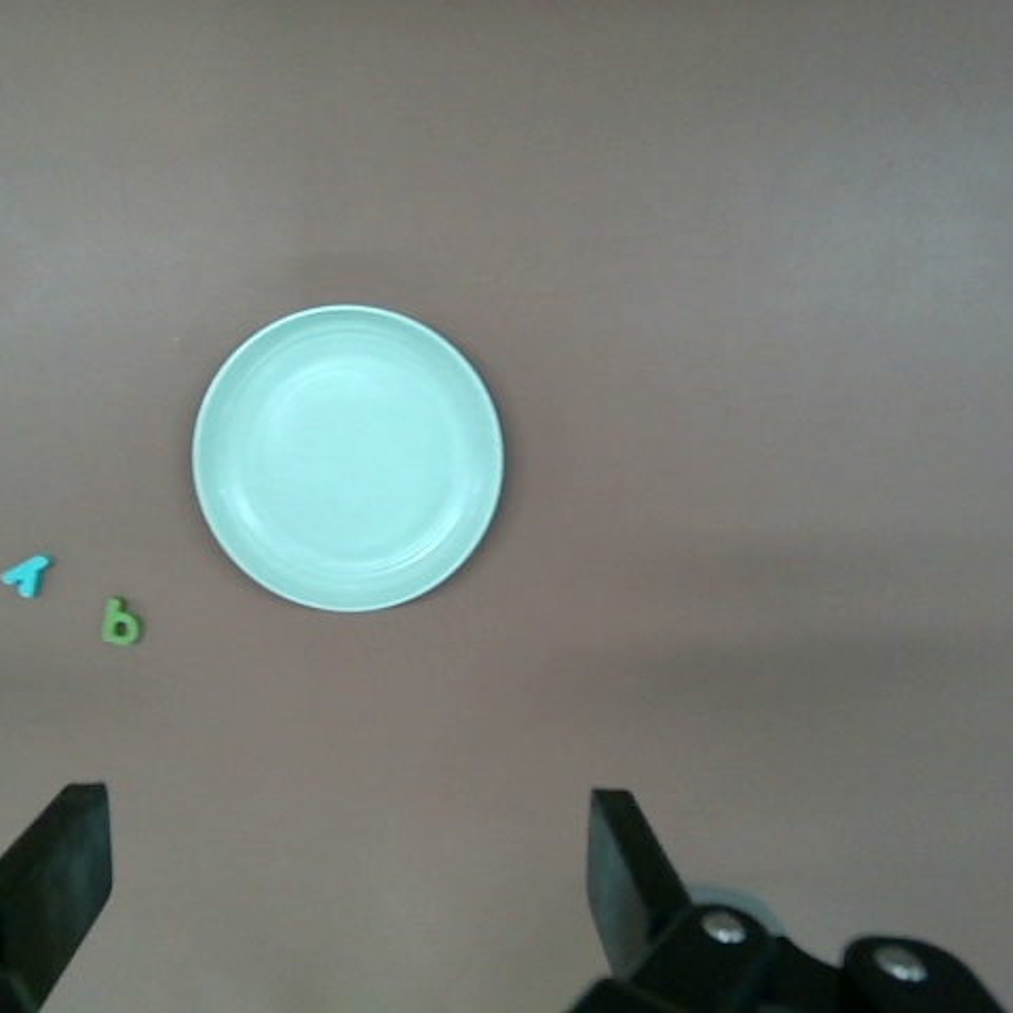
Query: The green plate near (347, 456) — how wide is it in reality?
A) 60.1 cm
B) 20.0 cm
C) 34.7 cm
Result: B)
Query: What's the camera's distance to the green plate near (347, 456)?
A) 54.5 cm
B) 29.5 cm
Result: A)
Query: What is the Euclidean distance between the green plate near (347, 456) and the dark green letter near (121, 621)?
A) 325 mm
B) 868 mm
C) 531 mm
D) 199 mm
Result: D)
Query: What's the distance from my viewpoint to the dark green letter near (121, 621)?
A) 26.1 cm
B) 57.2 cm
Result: B)
